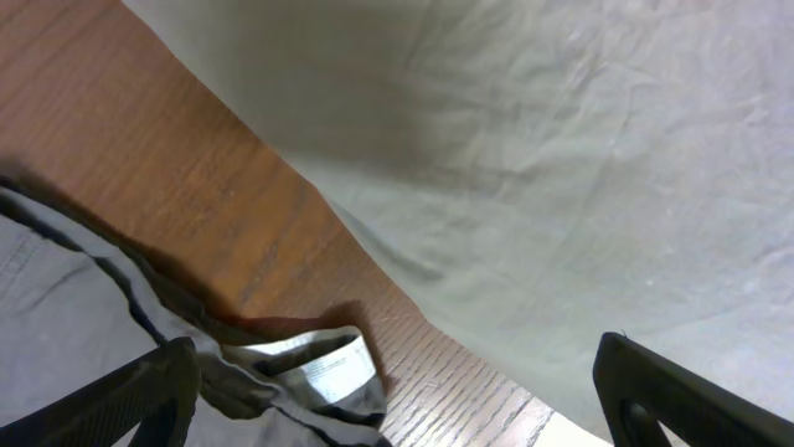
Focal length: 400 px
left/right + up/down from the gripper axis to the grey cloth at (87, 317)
Left: 18.4 centimetres, down: 8.0 centimetres
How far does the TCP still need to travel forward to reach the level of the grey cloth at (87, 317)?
12.0 centimetres
